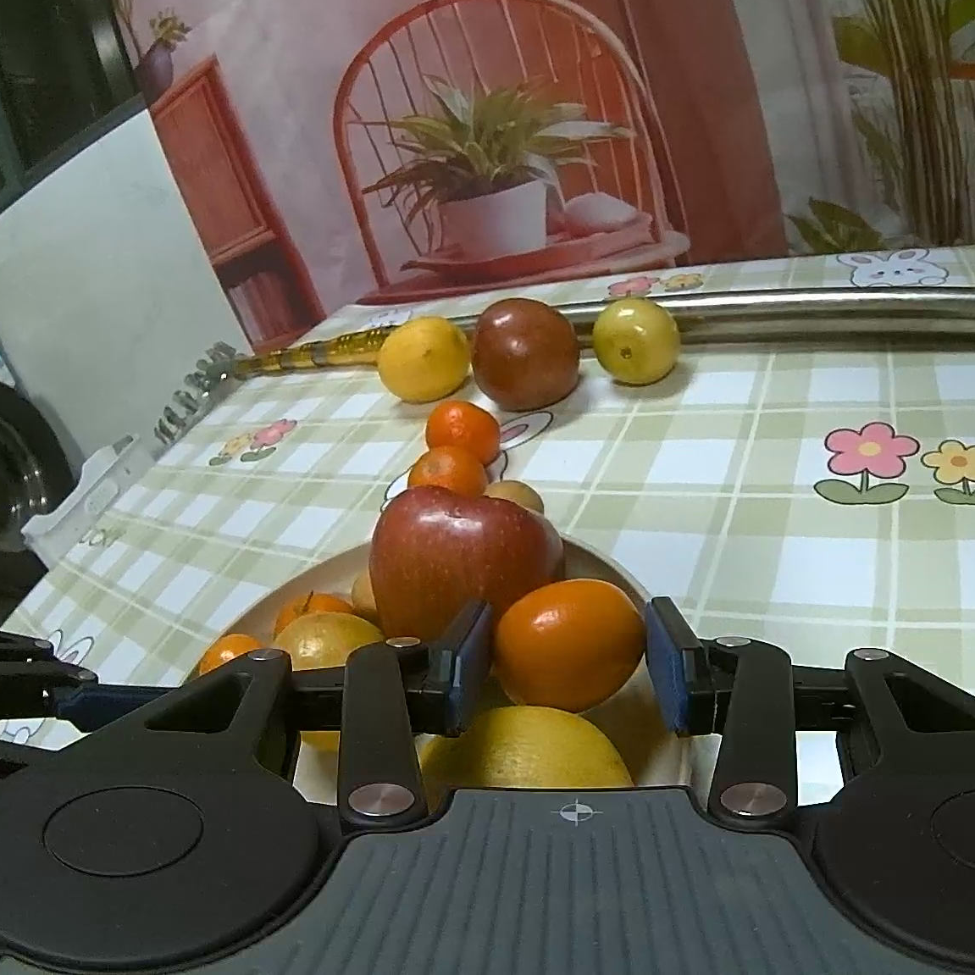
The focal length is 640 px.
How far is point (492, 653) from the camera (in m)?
0.138
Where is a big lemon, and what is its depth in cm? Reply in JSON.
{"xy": [511, 747], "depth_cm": 10.8}
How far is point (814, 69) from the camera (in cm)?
51.3
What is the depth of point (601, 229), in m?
0.704
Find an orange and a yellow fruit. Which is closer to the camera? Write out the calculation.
Orange: pixel (463, 426), depth ≈ 30.8 cm
Yellow fruit: pixel (426, 357), depth ≈ 37.8 cm
Comparison: 30.8 < 37.8
Closer to the camera: orange
